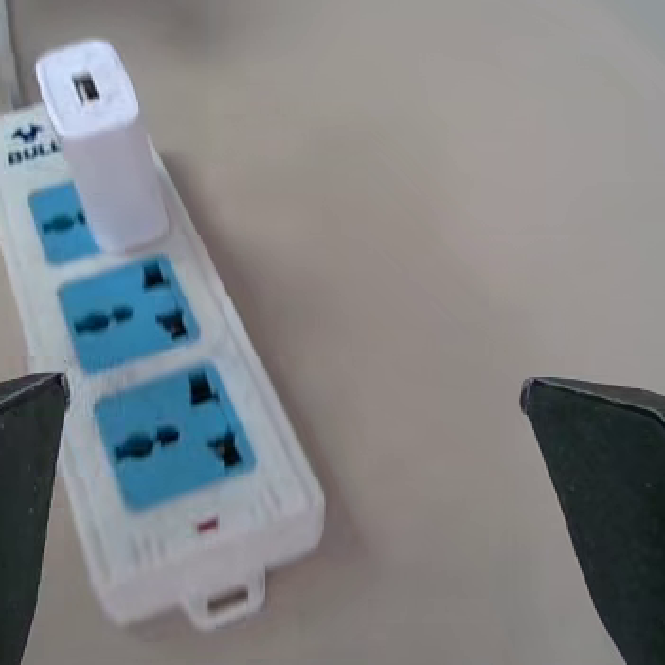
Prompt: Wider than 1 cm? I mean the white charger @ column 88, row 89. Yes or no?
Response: yes

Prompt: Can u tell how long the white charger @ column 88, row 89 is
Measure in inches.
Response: 2.3

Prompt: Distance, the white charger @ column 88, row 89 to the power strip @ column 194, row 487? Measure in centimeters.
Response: 10.6

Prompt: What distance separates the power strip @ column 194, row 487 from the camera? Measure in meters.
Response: 0.177

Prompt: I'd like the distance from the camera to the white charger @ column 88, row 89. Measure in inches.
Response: 7.8

